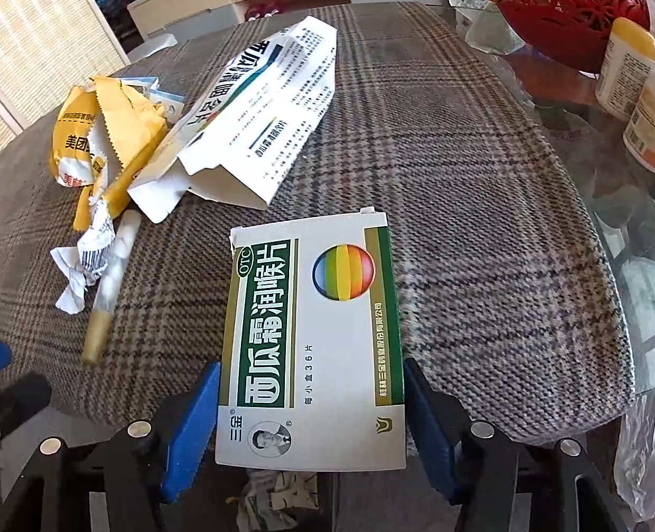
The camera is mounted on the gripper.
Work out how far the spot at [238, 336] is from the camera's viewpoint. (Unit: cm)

11.2

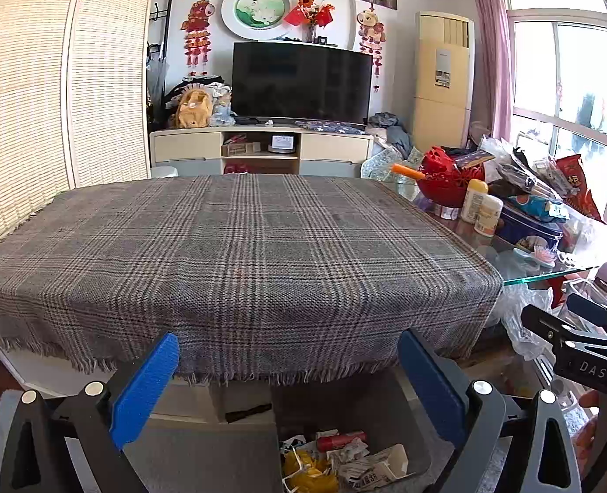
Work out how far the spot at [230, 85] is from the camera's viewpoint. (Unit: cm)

176.4

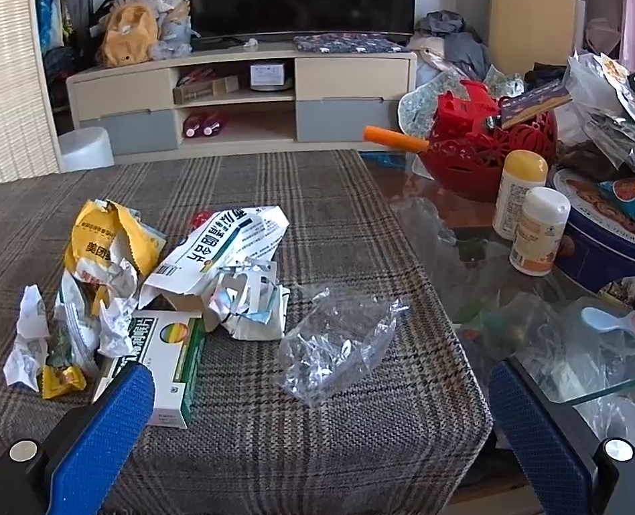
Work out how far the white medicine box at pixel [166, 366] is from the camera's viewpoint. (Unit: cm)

26.7

